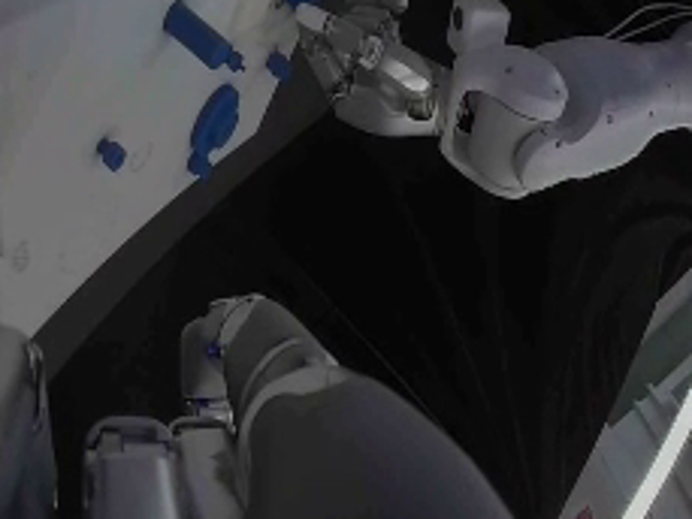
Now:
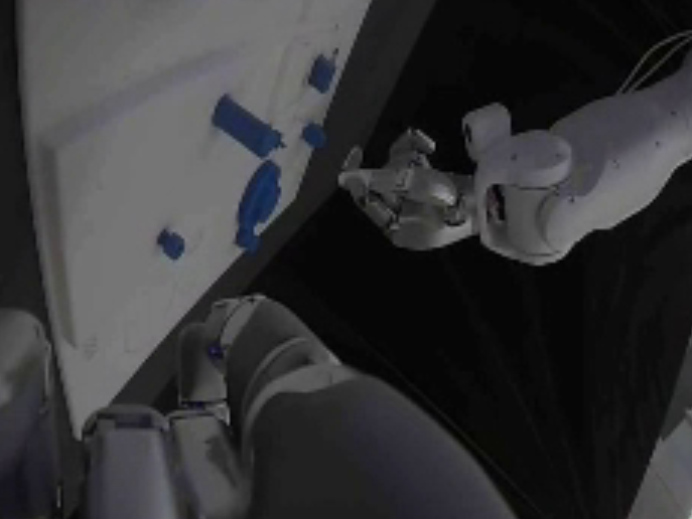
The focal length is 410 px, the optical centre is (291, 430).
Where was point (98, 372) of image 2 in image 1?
[29, 287]
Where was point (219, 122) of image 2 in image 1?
[171, 29]
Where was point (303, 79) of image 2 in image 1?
[270, 3]
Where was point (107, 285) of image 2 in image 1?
[38, 190]
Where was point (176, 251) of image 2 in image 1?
[116, 163]
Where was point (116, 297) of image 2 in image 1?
[48, 204]
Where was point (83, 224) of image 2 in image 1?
[11, 119]
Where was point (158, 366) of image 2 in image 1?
[100, 293]
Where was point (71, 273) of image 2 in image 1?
out of view
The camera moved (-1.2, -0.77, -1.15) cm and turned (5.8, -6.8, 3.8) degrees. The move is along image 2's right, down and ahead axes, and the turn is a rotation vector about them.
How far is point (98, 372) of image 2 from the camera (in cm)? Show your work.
Match in image 1: (29, 287)
Lens distortion: too large to triangulate
Estimated depth ≈ 27.8 cm
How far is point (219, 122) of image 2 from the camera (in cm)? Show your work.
Match in image 1: (171, 29)
Lens distortion: too large to triangulate
Estimated depth ≈ 20.7 cm
